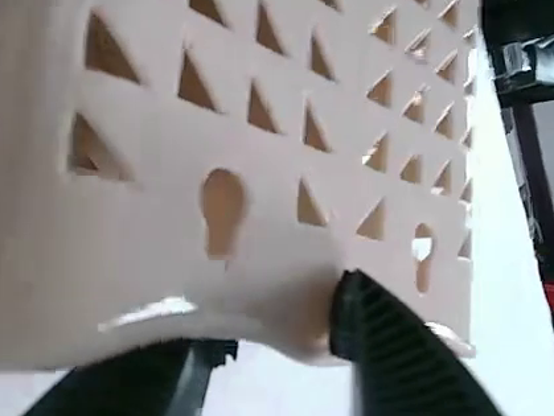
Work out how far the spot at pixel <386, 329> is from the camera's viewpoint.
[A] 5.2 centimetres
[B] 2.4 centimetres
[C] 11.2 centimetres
[C] 11.2 centimetres
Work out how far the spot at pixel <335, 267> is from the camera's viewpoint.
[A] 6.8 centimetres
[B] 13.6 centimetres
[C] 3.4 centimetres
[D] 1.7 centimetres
[B] 13.6 centimetres
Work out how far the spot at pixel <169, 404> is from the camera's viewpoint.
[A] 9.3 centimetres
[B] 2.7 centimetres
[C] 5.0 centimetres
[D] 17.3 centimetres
[A] 9.3 centimetres
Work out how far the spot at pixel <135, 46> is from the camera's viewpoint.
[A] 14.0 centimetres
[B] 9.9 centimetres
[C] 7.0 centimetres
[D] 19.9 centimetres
[B] 9.9 centimetres
